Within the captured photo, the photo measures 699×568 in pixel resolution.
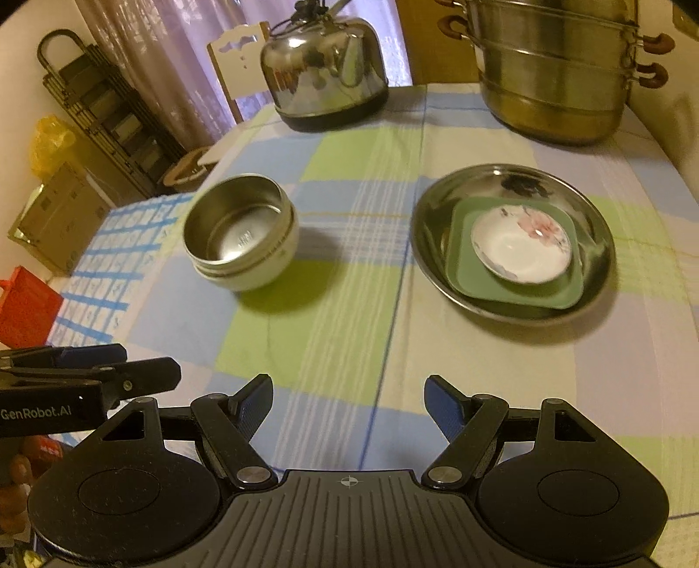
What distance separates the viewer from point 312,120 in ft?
1.692

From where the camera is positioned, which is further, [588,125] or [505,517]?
[588,125]

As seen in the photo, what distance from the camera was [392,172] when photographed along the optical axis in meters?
0.424

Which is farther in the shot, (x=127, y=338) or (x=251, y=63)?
(x=251, y=63)

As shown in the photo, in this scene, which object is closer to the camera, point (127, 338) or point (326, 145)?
point (127, 338)

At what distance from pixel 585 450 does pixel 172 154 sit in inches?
99.86

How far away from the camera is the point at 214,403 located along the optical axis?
8.8cm

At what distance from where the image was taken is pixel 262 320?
0.339 meters

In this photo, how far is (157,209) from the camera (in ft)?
3.649

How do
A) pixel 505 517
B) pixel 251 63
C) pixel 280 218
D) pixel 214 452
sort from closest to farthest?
1. pixel 505 517
2. pixel 214 452
3. pixel 280 218
4. pixel 251 63

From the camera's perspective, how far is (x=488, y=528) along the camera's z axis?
0.040m

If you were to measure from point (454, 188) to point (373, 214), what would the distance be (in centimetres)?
10.3

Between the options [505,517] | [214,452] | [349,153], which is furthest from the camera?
[349,153]

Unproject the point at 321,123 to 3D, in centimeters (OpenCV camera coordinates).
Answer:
(-4.3, -30.9, 52.0)

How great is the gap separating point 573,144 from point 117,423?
1.825 feet

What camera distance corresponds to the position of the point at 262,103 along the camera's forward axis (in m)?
1.501

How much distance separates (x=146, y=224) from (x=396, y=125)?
1049 mm

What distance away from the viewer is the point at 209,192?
0.328 m

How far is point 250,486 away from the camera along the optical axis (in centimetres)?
5.3

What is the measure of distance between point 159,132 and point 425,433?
96.61 inches

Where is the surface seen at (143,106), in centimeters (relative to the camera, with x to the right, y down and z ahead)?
(-138.6, -131.0, 162.3)

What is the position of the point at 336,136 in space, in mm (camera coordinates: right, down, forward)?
(-16, -278, 514)

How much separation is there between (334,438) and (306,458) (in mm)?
31
